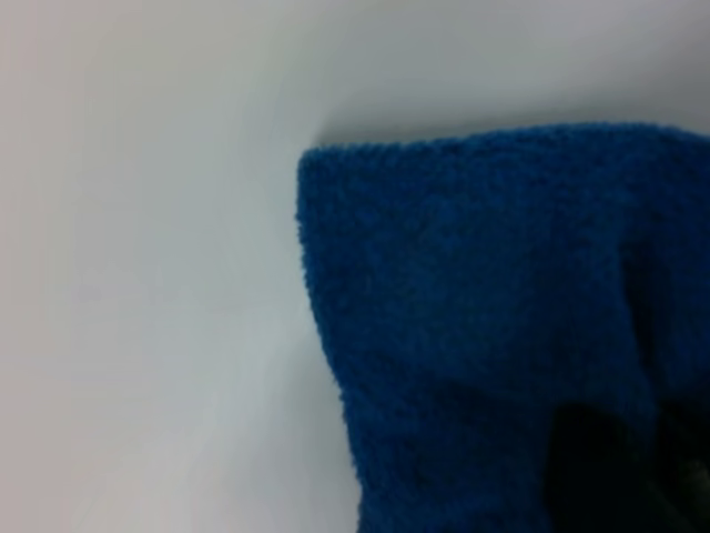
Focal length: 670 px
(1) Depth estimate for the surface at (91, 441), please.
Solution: roughly 0.127m
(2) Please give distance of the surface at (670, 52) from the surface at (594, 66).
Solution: roughly 0.013m
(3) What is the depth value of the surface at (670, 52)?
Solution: roughly 0.113m
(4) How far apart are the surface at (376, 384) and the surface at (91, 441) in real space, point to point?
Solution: roughly 0.054m
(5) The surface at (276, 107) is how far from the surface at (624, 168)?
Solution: roughly 0.062m
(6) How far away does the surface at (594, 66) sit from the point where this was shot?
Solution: roughly 0.114m
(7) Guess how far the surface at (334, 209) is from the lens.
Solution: roughly 0.122m
